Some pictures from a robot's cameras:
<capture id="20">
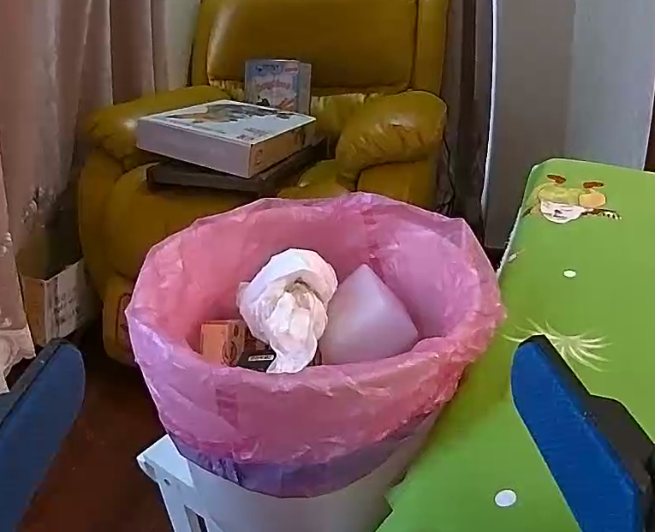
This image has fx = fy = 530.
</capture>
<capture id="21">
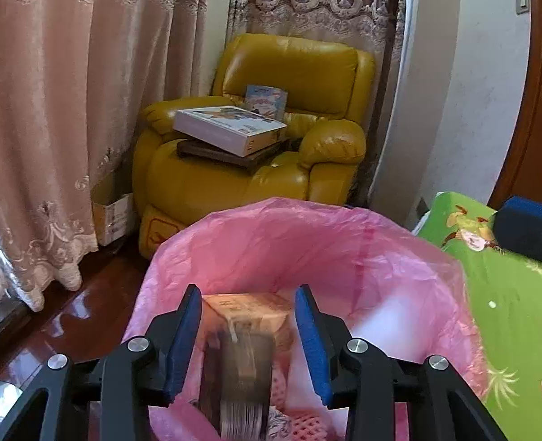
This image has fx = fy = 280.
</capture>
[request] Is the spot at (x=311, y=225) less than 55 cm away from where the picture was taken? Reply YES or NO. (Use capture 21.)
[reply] YES
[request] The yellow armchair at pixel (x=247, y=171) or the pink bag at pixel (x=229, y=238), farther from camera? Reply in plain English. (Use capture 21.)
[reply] Looking at the yellow armchair at pixel (x=247, y=171) and the pink bag at pixel (x=229, y=238), the one further back is the yellow armchair.
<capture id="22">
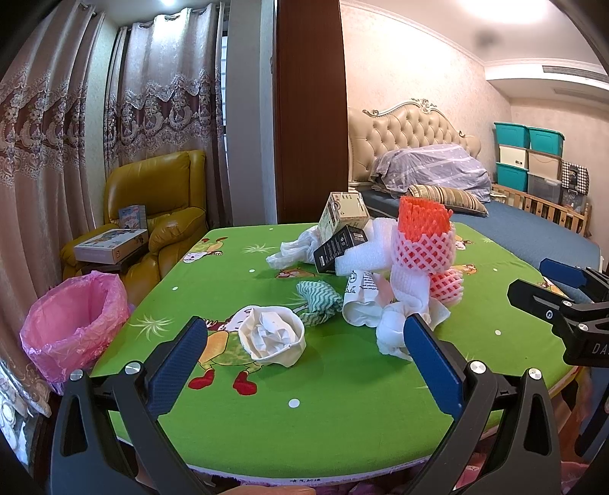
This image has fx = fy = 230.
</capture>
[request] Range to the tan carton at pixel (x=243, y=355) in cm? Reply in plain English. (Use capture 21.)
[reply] The estimated depth of the tan carton at pixel (x=243, y=355) from the camera is 20.2 cm.
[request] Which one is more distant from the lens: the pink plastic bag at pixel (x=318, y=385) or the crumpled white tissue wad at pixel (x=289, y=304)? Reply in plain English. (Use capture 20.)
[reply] Of the pink plastic bag at pixel (x=318, y=385) and the crumpled white tissue wad at pixel (x=289, y=304), the camera is farther from the crumpled white tissue wad.
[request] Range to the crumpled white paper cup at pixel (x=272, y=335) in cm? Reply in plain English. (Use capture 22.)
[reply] Relative to the camera, the crumpled white paper cup at pixel (x=272, y=335) sits at a depth of 22.7 cm.
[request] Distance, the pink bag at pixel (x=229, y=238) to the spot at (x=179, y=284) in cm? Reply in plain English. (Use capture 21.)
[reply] The distance of the pink bag at pixel (x=229, y=238) from the spot at (x=179, y=284) is about 6.9 cm.
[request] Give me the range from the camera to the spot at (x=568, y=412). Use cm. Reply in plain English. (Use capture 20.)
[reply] Relative to the camera, the spot at (x=568, y=412) sits at a depth of 9.0 cm.
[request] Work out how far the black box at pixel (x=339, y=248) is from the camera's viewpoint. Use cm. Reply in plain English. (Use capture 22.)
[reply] The estimated depth of the black box at pixel (x=339, y=248) from the camera is 34.3 cm.
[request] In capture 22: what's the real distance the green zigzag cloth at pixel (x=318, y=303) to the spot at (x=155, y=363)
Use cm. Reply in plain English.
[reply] Between the green zigzag cloth at pixel (x=318, y=303) and the spot at (x=155, y=363), the distance is 22.2 cm.
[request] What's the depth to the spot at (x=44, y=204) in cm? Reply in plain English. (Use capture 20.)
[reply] The spot at (x=44, y=204) appears at a camera distance of 125.6 cm.
